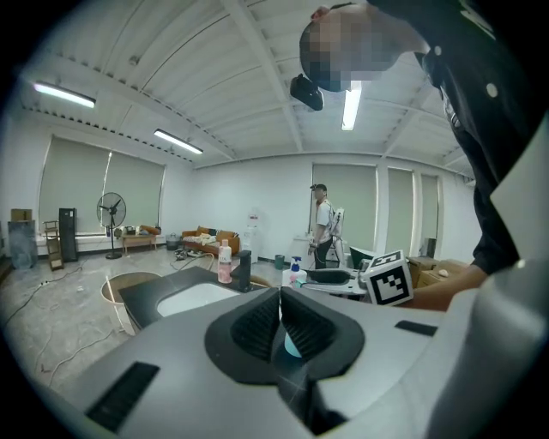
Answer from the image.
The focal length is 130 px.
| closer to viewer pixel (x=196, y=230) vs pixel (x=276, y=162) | Pixel (x=276, y=162) |
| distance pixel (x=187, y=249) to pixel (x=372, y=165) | 16.6 feet |
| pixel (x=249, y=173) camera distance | 10.9 feet |
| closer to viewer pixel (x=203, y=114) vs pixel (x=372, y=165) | Pixel (x=203, y=114) |
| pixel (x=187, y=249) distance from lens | 10.0 feet |
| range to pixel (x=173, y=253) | 9.0 feet |
